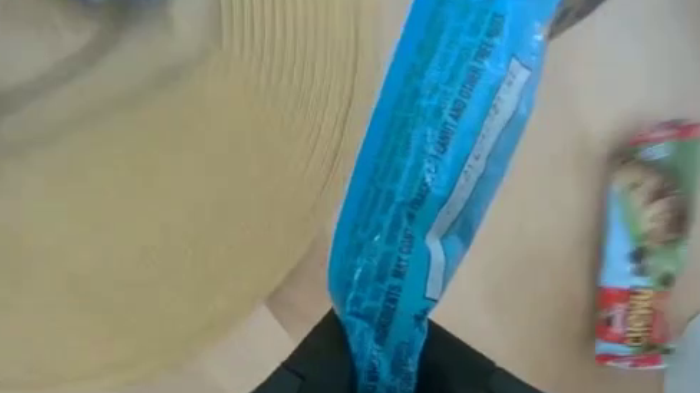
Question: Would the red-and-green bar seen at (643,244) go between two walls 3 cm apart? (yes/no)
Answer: no

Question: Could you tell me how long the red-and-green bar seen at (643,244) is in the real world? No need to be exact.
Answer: 13 cm

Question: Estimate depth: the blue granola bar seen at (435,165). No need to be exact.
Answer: 8 cm

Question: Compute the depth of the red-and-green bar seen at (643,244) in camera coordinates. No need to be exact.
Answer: 23 cm

